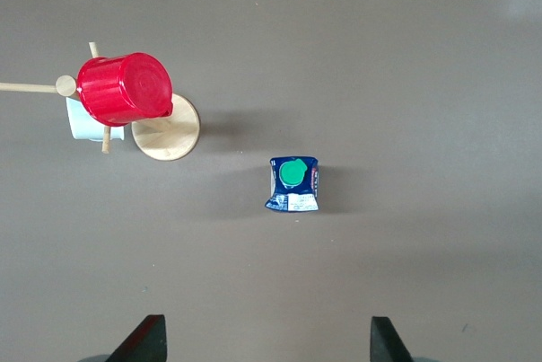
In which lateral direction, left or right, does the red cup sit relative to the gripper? Left.
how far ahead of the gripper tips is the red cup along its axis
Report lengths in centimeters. 20.3cm.
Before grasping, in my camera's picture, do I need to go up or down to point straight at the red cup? Up.
